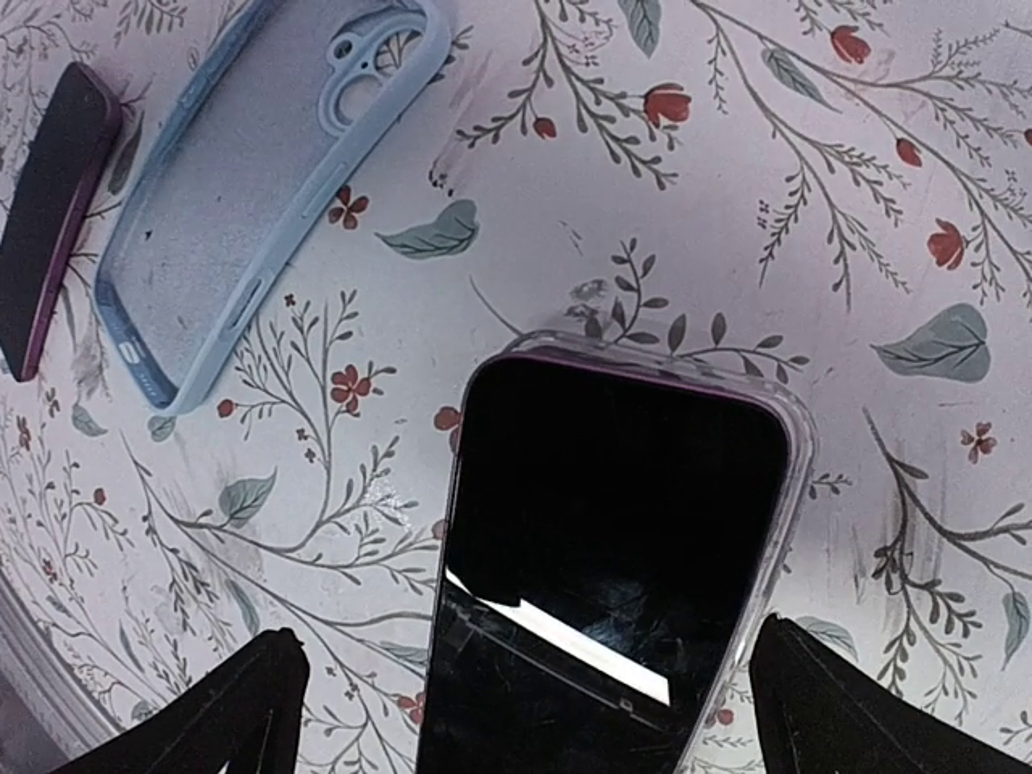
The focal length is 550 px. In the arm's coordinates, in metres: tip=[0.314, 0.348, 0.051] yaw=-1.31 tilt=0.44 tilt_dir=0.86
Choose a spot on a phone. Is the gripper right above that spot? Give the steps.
Phone: pixel (613, 547)
Spot straight below the gripper: (550, 612)
Offset right in the picture: about 0.014 m
Offset up in the picture: about 0.018 m
Picture right, in the arm's axes = (cos(yaw), sin(yaw)) = (cos(-1.31), sin(-1.31)) = (0.258, -0.966)
Picture up, in the arm's axes = (-sin(yaw), cos(yaw)) = (0.966, 0.258)
Move = offset right * picture right + offset up * picture up = 0.014 * (0.258, -0.966) + 0.018 * (0.966, 0.258) = (0.021, -0.009) m
New position = tip + move = (0.314, 0.348) + (0.021, -0.009) = (0.335, 0.339) m
Distance to move = sqrt(0.021^2 + (-0.009)^2) = 0.023 m
Lined up (within 0.02 m)? 0.023 >= 0.02, so no
